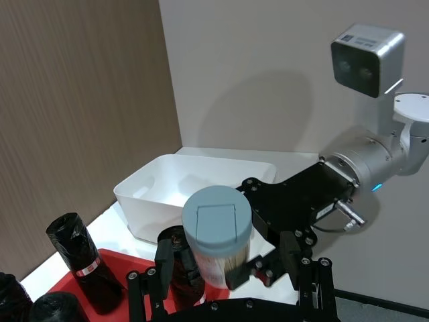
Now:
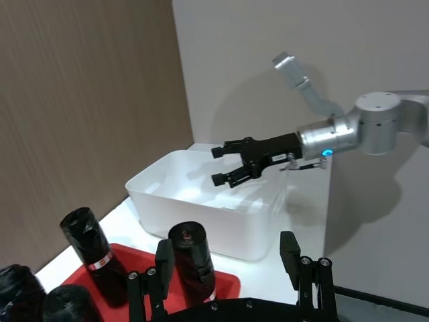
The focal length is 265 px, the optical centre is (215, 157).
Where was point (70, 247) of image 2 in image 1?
[57, 253]
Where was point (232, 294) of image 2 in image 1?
[221, 297]
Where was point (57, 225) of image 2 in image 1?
[43, 231]
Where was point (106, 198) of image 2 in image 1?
[94, 203]
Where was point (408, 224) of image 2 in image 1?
[391, 224]
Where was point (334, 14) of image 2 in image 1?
[319, 21]
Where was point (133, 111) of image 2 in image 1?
[120, 115]
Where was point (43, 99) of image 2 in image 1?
[29, 103]
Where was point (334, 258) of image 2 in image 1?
hidden
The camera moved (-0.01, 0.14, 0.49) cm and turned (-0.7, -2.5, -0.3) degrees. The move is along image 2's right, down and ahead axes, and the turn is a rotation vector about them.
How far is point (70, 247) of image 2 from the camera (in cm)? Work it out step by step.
Same point in image 1: (57, 253)
Lens distortion: small
With the camera's turn undone = (57, 253) rotated by (0.7, 2.5, 0.3) degrees = (72, 246)
Disparity in x = 72 - 70 = 2 px, too small to triangulate
Depth ~ 55.5 cm
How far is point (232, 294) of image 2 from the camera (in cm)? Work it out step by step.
Same point in image 1: (221, 297)
Lens distortion: small
With the camera's turn undone = (221, 297) rotated by (0.7, 2.5, 0.3) degrees = (232, 293)
Disparity in y = 293 - 294 = -1 px, too small to triangulate
Depth ~ 33.9 cm
